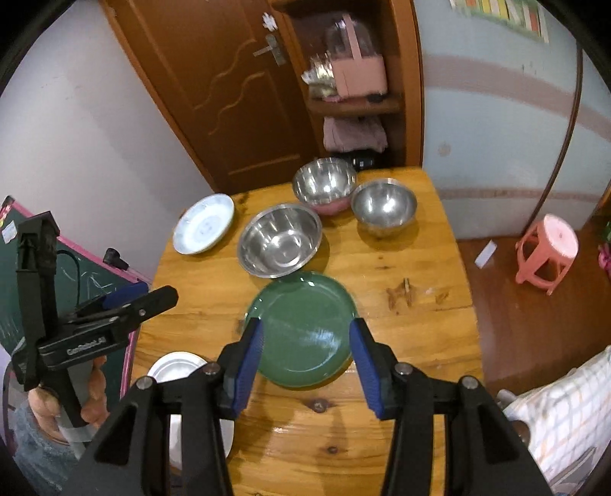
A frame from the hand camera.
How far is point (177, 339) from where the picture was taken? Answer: Its depth is about 0.39 m.
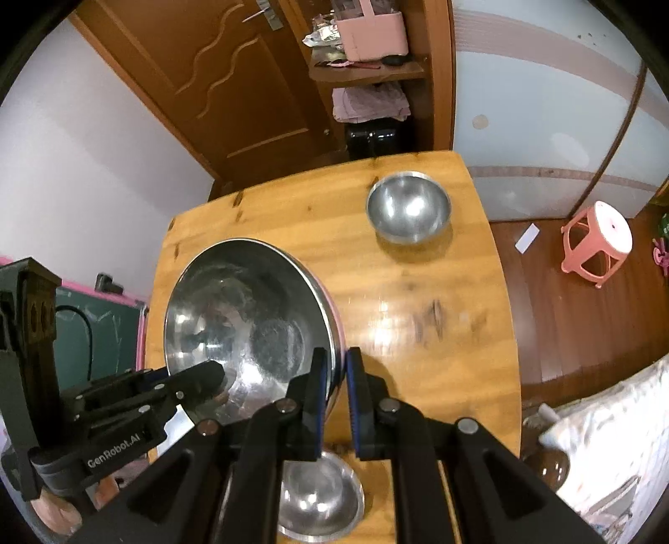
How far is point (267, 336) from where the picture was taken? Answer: Its depth is about 0.16 m.
